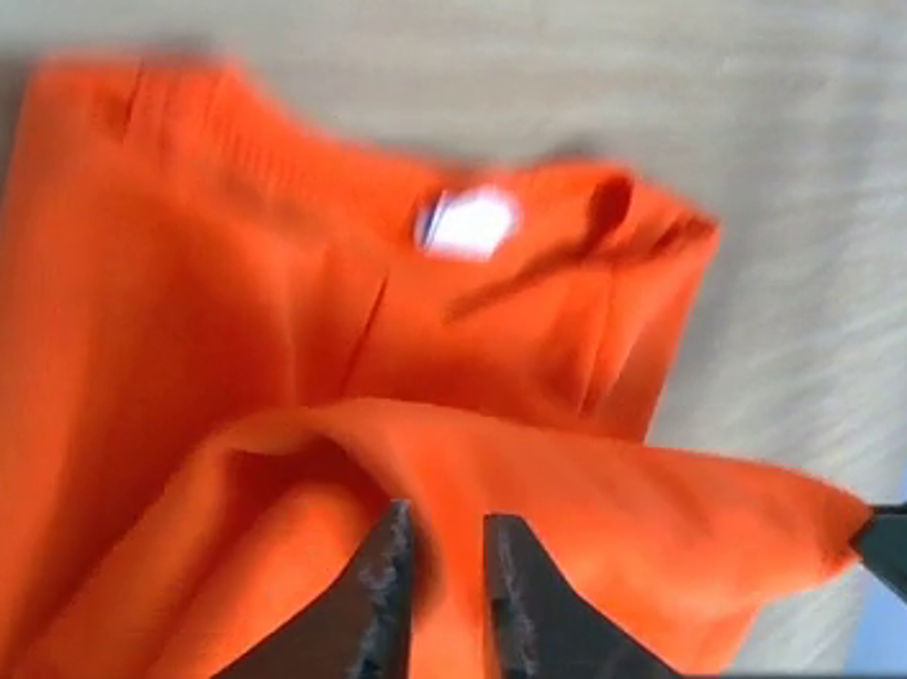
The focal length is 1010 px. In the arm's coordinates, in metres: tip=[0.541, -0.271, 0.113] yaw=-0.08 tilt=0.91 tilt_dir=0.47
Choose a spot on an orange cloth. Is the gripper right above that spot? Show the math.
Orange cloth: at (229, 358)
Spot straight below the gripper: (137, 356)
Offset right in the image ≈ 0.021 m
Offset up in the image ≈ -0.006 m
Image right, in the arm's axes = (cos(yaw), sin(yaw)) = (cos(-0.08), sin(-0.08)) = (0.997, -0.080)
Image up, in the arm's axes = (-sin(yaw), cos(yaw)) = (0.080, 0.997)
Move = offset right × image right + offset up × image up = 0.021 × (0.997, -0.080) + (-0.006) × (0.080, 0.997) = (0.020, -0.008) m
Target = tip + move = (0.541, -0.271) + (0.020, -0.008) = (0.561, -0.279) m
Distance to move = √(0.020² + (-0.008)²) = 0.022 m
Lined up (within 0.02 m)? 0.022 ≥ 0.02, so no
